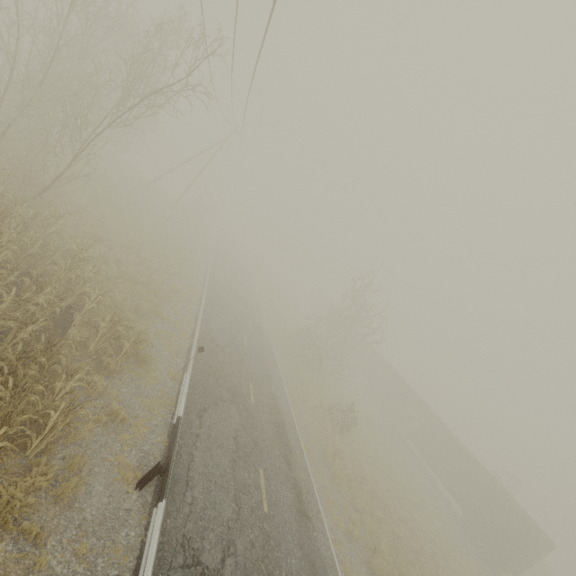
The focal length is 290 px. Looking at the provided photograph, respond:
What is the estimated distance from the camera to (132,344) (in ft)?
29.3

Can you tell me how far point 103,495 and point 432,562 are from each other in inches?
714

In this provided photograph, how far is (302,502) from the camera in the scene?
36.6 ft

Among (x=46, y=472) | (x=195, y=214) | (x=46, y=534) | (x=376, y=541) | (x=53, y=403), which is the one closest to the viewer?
(x=46, y=534)

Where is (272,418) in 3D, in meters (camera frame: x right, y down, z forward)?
(-0.78, 6.47, 14.23)

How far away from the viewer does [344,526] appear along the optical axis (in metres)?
12.5

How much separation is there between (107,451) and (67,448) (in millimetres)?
909

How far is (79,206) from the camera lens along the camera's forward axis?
16.3 metres

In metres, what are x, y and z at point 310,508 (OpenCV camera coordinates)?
(0.90, 8.67, 11.34)

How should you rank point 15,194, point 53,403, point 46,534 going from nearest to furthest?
point 46,534
point 53,403
point 15,194

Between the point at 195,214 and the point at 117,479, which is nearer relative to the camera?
the point at 117,479

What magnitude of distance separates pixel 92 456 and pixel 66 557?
6.35 ft

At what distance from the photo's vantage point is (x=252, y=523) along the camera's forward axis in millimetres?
8508

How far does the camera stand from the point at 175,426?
8.35 meters

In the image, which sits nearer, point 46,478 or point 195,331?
point 46,478

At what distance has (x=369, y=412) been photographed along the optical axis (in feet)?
104

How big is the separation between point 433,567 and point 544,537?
513 inches

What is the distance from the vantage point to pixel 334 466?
50.3 feet

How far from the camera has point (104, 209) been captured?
687 inches

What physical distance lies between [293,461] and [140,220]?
19.5 meters

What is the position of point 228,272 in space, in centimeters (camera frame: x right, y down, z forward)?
(-652, -172, 3139)

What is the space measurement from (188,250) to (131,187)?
9023mm

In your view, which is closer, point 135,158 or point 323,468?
point 323,468
